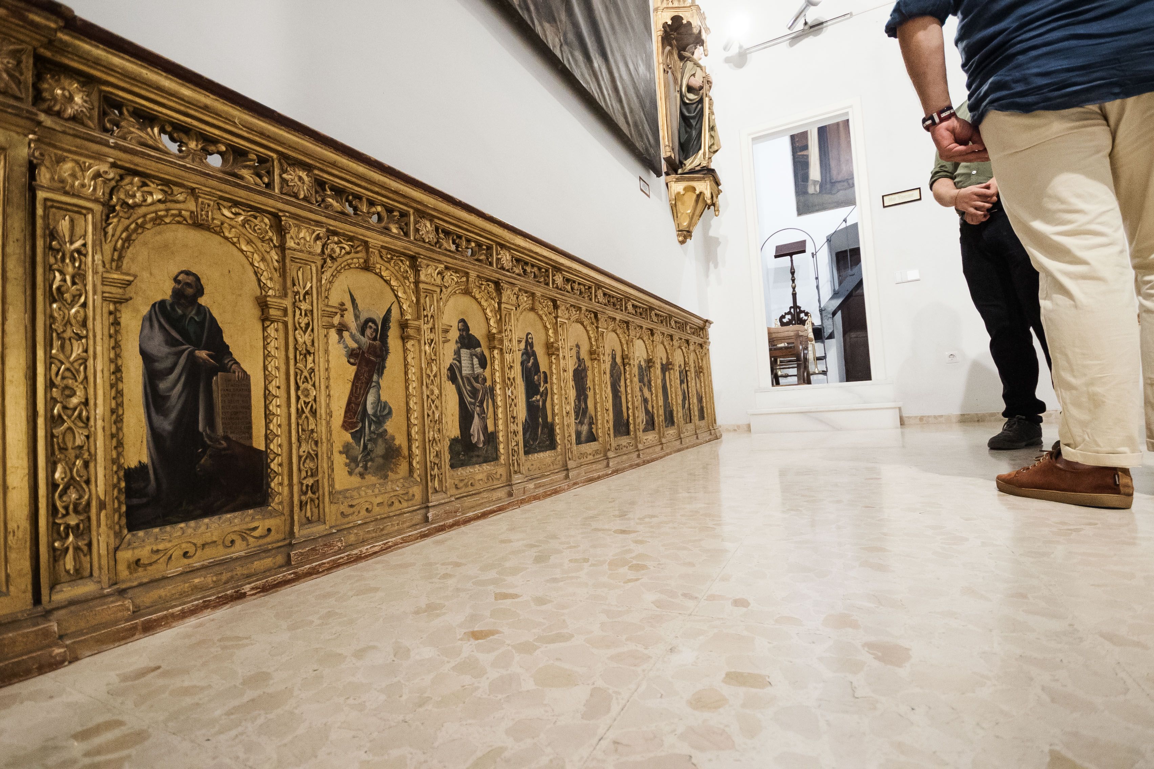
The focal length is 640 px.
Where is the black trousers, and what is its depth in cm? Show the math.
Location: (1005, 309)
Edge pixels: (987, 219), (1031, 420)
Span in pixels = √((1031 - 987)² + (420 - 219)²) = 206 px
Actual span ≈ 78.6 cm
Depth = focal length · actual span / span in pixels = 640 · 78.6 / 206 = 244.2 cm
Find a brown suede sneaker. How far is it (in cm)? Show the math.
Location: (1071, 483)
Edge pixels: (998, 476), (1133, 490)
Span in pixels = √((1133 - 998)² + (490 - 476)²) = 136 px
Actual span ≈ 31.3 cm
Depth = focal length · actual span / span in pixels = 640 · 31.3 / 136 = 147.3 cm
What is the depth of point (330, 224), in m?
1.486
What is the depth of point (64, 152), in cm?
104.6
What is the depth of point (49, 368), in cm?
99.8
